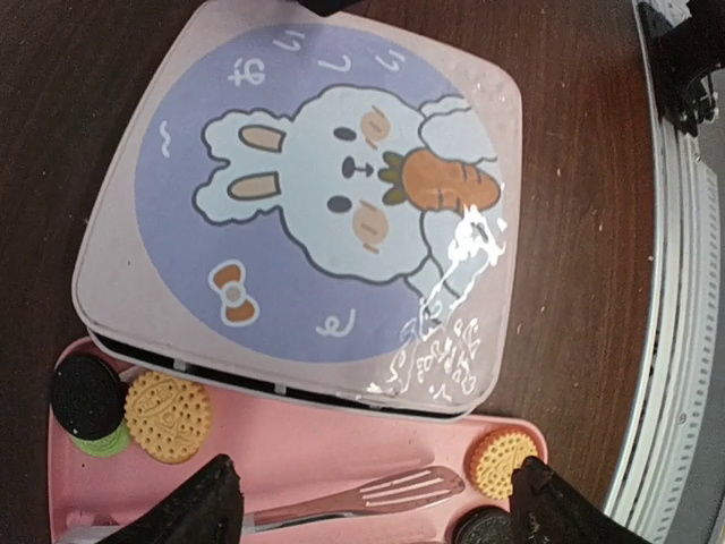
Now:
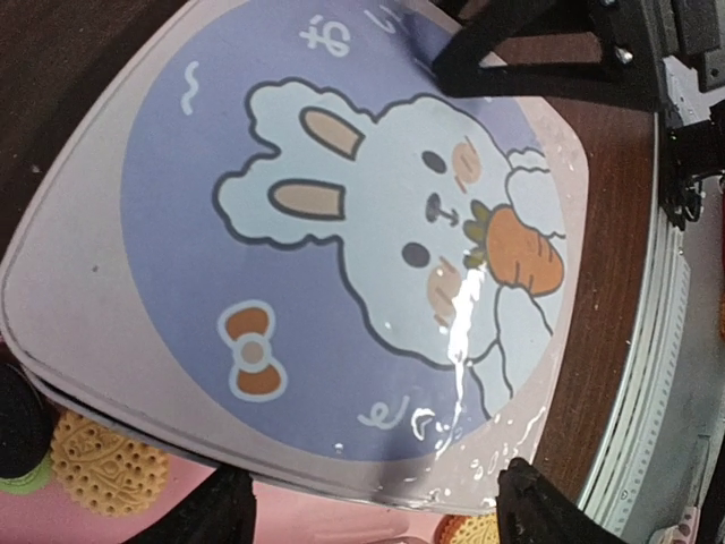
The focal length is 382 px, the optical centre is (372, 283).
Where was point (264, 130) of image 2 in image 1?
[217, 151]
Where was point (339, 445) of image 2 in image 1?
[304, 351]
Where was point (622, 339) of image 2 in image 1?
[642, 256]
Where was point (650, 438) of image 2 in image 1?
[704, 355]
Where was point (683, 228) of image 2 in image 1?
[696, 133]
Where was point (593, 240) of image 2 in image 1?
[581, 165]
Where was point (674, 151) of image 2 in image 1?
[664, 59]
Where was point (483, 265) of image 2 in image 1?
[402, 199]
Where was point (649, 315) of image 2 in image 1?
[672, 228]
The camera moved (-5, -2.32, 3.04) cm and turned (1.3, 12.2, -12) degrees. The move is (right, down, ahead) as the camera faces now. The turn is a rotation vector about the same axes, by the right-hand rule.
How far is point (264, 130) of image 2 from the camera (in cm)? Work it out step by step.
In image 1: (217, 151)
Lens distortion: too large to triangulate
Depth by eye ≈ 9.5 cm
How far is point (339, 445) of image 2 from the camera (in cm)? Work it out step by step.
In image 1: (304, 351)
Lens distortion: too large to triangulate
Depth by eye ≈ 9.6 cm
